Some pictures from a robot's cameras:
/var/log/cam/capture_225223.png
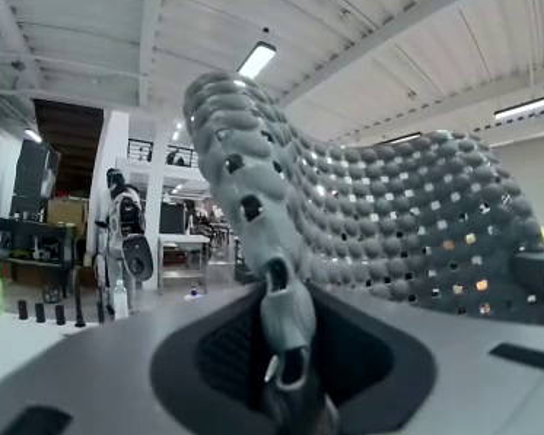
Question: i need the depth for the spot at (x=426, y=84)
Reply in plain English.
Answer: Roughly 7.0 feet.

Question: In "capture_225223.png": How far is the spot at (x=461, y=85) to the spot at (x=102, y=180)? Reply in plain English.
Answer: 17.7 feet

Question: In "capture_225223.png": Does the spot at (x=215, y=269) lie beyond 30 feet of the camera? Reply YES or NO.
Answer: NO

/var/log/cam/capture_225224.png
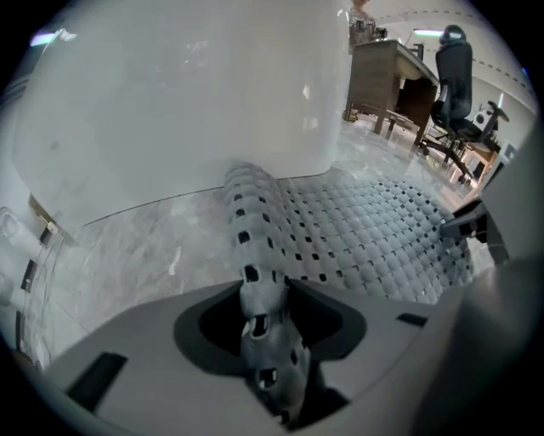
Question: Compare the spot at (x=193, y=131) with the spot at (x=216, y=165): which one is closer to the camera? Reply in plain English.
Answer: The spot at (x=193, y=131) is closest.

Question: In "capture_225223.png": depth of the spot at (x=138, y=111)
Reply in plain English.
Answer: The camera is 9.2 feet from the spot at (x=138, y=111).

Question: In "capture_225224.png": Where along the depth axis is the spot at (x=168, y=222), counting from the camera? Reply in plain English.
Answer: It's about 0.7 feet away.

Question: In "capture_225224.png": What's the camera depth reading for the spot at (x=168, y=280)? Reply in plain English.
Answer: The depth is 0.5 feet.

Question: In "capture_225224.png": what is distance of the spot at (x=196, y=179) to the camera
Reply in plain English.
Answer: About 0.9 feet from the camera.

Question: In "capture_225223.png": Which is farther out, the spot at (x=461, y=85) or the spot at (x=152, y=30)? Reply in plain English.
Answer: Farther: the spot at (x=461, y=85)

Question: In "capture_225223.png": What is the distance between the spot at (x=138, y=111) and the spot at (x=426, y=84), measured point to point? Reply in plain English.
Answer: Just about 13.6 feet.

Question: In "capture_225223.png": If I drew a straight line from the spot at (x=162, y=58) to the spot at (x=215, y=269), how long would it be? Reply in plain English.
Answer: Close to 10.5 feet.

